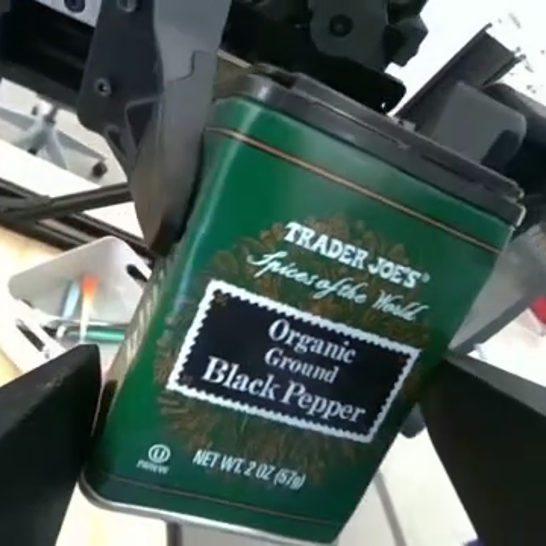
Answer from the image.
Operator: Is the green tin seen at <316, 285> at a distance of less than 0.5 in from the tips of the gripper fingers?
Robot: no
